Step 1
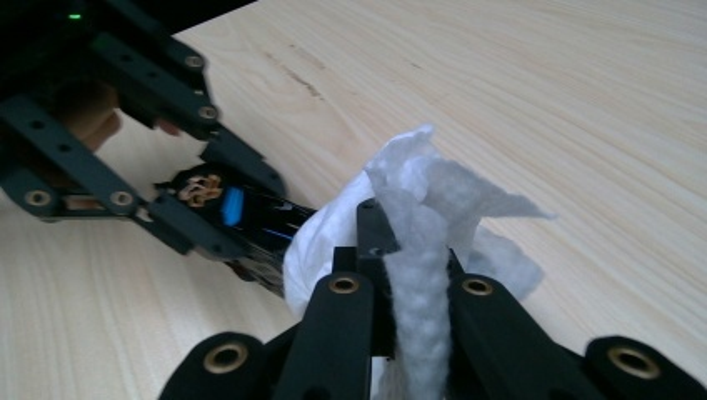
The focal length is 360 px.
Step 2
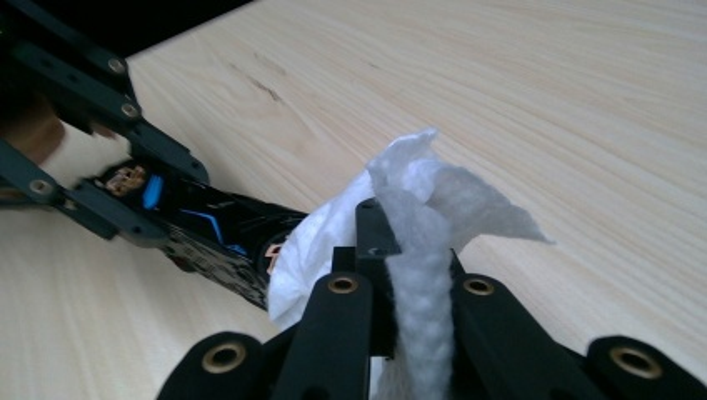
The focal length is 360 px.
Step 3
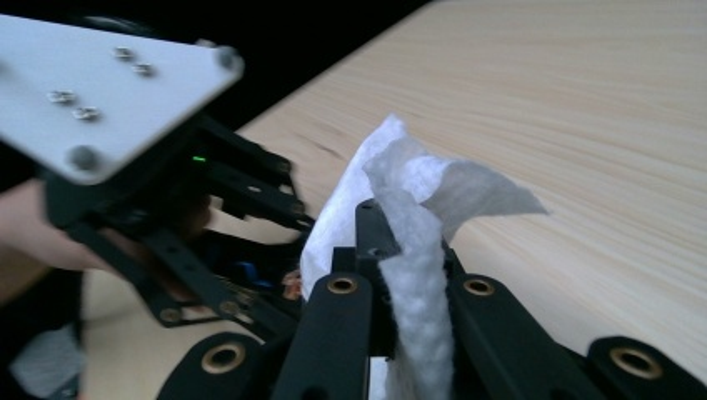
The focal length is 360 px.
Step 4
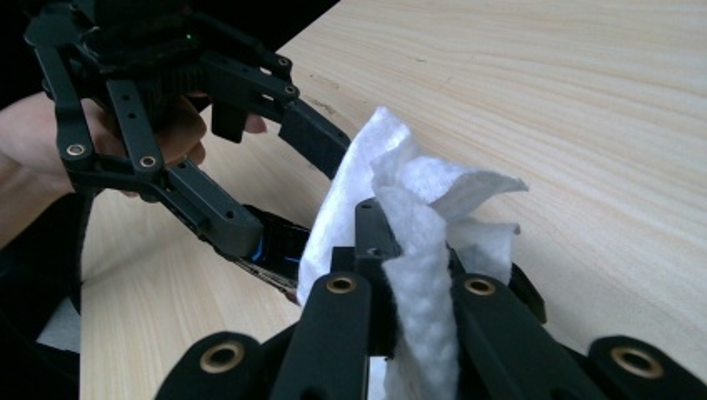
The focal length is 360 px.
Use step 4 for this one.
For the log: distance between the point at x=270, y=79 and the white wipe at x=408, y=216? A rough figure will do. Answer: Somewhere around 122 mm.
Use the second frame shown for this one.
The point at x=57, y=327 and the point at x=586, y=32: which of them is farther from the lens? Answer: The point at x=586, y=32 is farther.
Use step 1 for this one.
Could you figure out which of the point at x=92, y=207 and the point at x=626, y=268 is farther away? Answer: The point at x=626, y=268 is further away.
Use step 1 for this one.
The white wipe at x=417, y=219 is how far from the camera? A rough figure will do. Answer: It's about 82 mm away.
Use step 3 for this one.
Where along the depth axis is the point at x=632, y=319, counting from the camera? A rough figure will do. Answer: Its depth is about 158 mm.
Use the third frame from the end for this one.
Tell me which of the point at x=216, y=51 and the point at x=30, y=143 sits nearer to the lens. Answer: The point at x=30, y=143, it seems.
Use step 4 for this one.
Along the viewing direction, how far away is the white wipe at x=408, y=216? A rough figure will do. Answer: It's 84 mm away.
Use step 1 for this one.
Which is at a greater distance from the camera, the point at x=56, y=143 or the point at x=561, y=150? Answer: I think the point at x=561, y=150.
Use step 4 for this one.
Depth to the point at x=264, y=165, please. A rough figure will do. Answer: 304 mm, roughly.
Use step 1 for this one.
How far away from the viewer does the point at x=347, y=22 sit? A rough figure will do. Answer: I'd say 349 mm.
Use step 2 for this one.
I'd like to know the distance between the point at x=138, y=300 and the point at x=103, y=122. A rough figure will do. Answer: Roughly 94 mm in a straight line.
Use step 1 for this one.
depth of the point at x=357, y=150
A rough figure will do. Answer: Approximately 240 mm.
